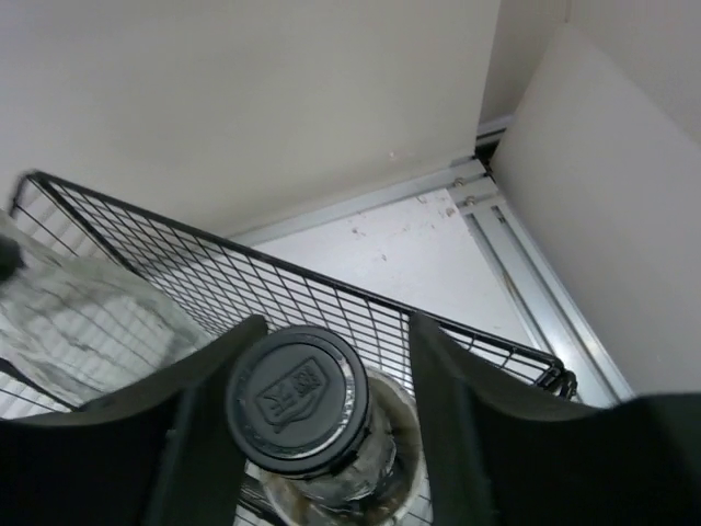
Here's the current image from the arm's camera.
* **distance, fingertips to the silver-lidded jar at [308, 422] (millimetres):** 66
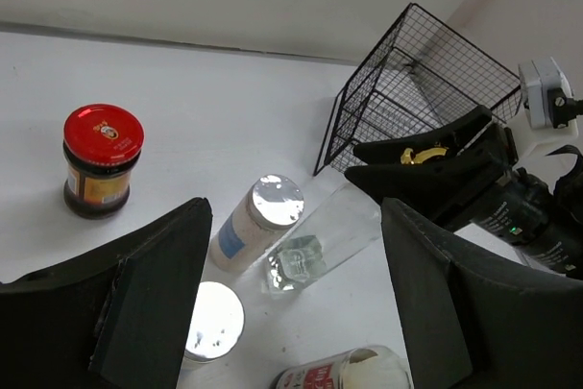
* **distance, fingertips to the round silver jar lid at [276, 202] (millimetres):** 224
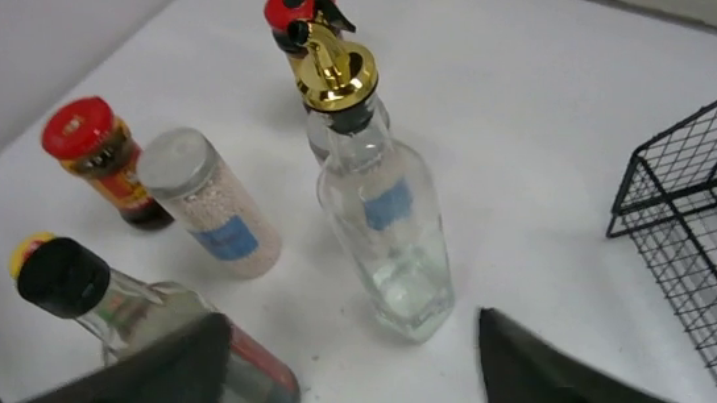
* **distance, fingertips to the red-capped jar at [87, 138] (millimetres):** 383
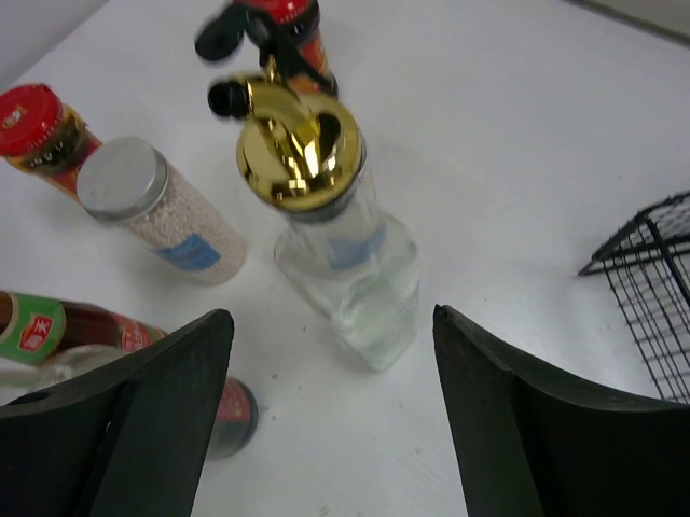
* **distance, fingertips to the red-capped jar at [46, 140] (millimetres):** 308
